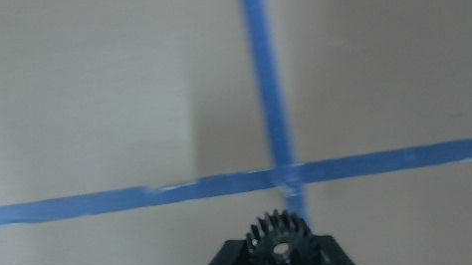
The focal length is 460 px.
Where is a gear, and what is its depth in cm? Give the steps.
Location: (281, 241)
Edge pixels: (249, 254), (317, 243)
Apparent size = sqrt((317 - 249)^2 + (254 - 243)^2) = 69 px
True size: about 2.1 cm
Depth = focal length * true size / apparent size = 460 * 2.1 / 69 = 14.0 cm
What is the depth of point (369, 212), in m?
0.213
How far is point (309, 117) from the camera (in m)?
0.206
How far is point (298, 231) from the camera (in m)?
0.140
